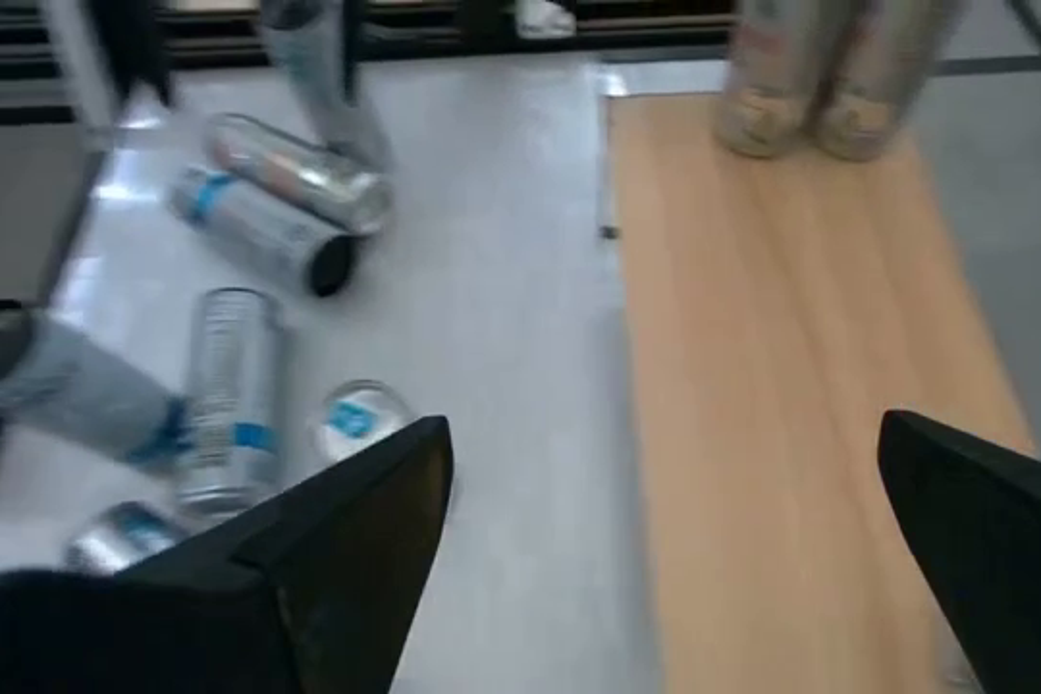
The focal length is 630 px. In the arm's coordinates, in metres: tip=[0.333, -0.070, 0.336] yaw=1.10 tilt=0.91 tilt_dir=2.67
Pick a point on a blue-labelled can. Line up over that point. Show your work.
Blue-labelled can: pixel (228, 475)
Spot straight below the gripper: (619, 650)
Gap right in the picture ~ -0.248 m
Gap up in the picture ~ 0.093 m
Picture right, in the arm's axes = (cos(yaw), sin(yaw)) = (cos(1.10), sin(1.10)) = (0.454, 0.891)
Picture up, in the arm's axes = (-sin(yaw), cos(yaw)) = (-0.891, 0.454)
Move = gap right * picture right + gap up * picture up = -0.248 * (0.454, 0.891) + 0.093 * (-0.891, 0.454) = (-0.195, -0.179) m
Target = tip + move = (0.333, -0.070) + (-0.195, -0.179) = (0.138, -0.249) m
Length of the move = sqrt((-0.195)**2 + (-0.179)**2) = 0.265 m
Lined up already (within 0.02 m)? 0.265 >= 0.02, so no
